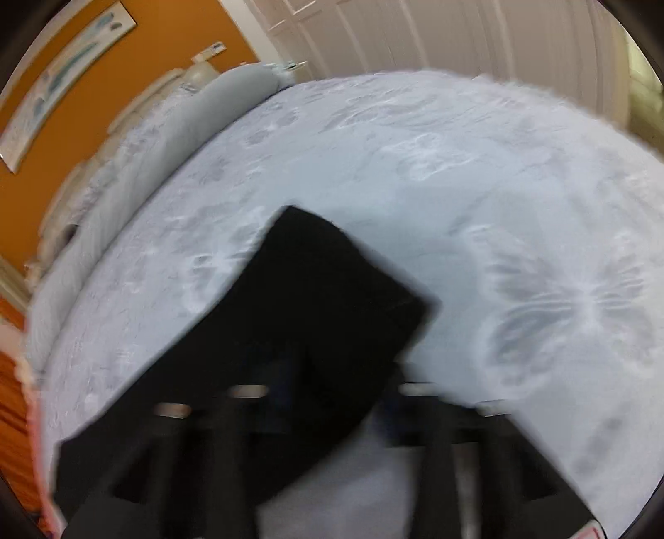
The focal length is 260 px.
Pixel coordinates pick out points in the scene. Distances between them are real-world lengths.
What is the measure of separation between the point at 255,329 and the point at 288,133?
0.30 meters

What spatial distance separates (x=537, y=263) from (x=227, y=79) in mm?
836

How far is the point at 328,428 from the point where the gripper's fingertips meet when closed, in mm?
42

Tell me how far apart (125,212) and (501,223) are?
34.37 inches

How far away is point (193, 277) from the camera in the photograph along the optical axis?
0.22 meters

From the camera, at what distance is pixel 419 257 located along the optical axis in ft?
0.43

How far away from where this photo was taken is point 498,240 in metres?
0.11

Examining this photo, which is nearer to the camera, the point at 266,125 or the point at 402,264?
the point at 402,264

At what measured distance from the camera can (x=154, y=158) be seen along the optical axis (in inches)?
21.50

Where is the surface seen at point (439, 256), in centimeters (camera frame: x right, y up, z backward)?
(5.5, 1.2, -12.6)

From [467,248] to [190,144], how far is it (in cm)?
75.8

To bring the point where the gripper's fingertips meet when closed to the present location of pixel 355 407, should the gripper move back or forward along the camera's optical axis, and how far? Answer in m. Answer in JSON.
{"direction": "back", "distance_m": 0.028}

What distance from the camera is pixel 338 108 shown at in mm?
316

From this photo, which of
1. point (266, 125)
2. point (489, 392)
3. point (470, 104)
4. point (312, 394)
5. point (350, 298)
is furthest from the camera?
point (266, 125)

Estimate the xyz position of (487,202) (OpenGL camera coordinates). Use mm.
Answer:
(91, 45, -129)

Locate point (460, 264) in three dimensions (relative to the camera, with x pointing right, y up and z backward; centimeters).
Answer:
(6.4, 0.7, -11.8)

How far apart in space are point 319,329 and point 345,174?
0.14 meters

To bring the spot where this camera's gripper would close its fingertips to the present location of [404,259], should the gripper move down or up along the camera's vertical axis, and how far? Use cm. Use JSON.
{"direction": "up", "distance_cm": 4.7}

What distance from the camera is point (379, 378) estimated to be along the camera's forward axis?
0.335ft

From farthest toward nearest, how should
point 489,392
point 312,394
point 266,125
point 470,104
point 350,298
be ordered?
point 266,125, point 470,104, point 350,298, point 312,394, point 489,392

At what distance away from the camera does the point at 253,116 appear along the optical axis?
0.53 meters

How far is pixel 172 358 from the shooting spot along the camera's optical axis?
0.16m

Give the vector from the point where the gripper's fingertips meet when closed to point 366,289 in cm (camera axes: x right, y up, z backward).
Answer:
(1.5, 3.1, 0.0)

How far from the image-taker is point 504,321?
94 millimetres

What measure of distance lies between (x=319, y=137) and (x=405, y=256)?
0.704 feet

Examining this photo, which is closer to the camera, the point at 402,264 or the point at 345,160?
the point at 402,264

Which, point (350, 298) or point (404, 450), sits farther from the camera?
point (350, 298)
